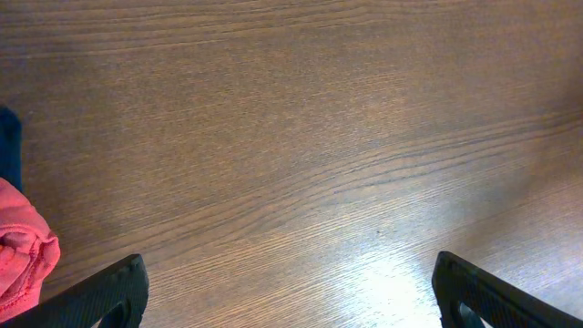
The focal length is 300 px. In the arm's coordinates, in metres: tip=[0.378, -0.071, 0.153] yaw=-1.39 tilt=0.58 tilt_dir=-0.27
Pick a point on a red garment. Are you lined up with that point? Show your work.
Red garment: at (29, 242)
Where the gripper would land: (238, 214)
Error right in the image ~ -0.127 m
Error up in the image ~ -0.008 m
Image right, in the arm's axes = (cos(yaw), sin(yaw)) = (cos(-1.39), sin(-1.39)) = (0.180, -0.984)
Image up, in the arm's axes = (-sin(yaw), cos(yaw)) = (0.984, 0.180)
Move = error right * image right + error up * image up = -0.127 * (0.180, -0.984) + (-0.008) * (0.984, 0.180) = (-0.031, 0.124) m
New position = tip + move = (0.378, -0.071) + (-0.031, 0.124) = (0.347, 0.053) m
Distance to move = sqrt((-0.031)**2 + 0.124**2) = 0.128 m
Lined up (within 0.02 m)? 0.128 >= 0.02, so no
